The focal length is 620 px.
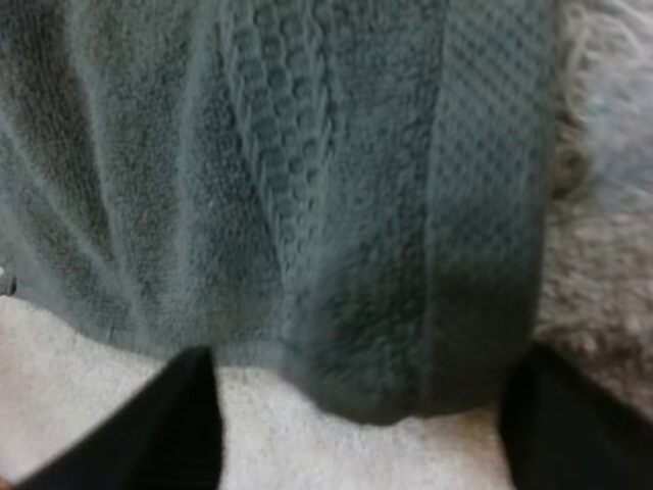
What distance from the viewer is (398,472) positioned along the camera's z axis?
0.153 meters

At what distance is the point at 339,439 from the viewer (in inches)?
6.46

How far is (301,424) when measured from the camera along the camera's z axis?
0.168 metres
